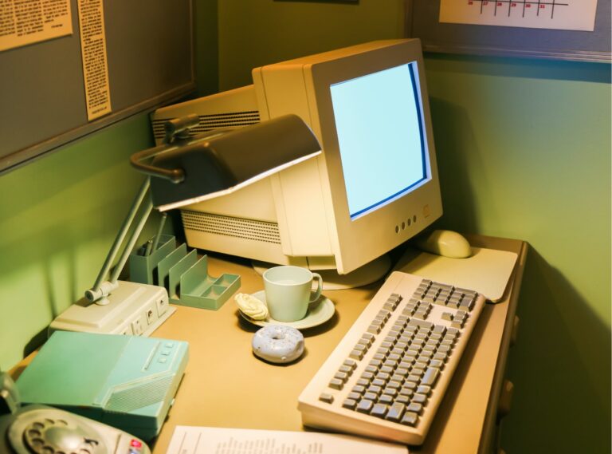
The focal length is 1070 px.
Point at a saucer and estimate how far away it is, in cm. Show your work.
Location: (302, 324)
Edge pixels: (241, 316), (335, 311)
Size in the image = sqrt((335 - 241)^2 + (316 - 311)^2) = 94 px
Real size: about 15.2 cm
Depth = focal length * real size / size in the image = 1070 * 15.2 / 94 = 173.0 cm
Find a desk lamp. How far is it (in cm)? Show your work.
Location: (178, 189)
Edge pixels: (49, 333), (288, 115)
Size in the image = sqrt((288 - 49)^2 + (333 - 115)^2) = 323 px
Real size: about 44.0 cm
Depth = focal length * real size / size in the image = 1070 * 44.0 / 323 = 145.8 cm
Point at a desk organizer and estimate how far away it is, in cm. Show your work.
Location: (182, 275)
Edge pixels: (131, 254), (231, 295)
Size in the image = sqrt((231 - 131)^2 + (295 - 254)^2) = 108 px
Real size: about 18.0 cm
Depth = focal length * real size / size in the image = 1070 * 18.0 / 108 = 178.3 cm
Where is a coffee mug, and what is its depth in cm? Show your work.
Location: (290, 291)
Edge pixels: (271, 316), (307, 270)
Size in the image = sqrt((307 - 271)^2 + (316 - 270)^2) = 58 px
Real size: about 9.3 cm
Depth = focal length * real size / size in the image = 1070 * 9.3 / 58 = 171.6 cm
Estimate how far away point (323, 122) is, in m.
1.66
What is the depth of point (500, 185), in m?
2.05
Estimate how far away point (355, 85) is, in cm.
172.9
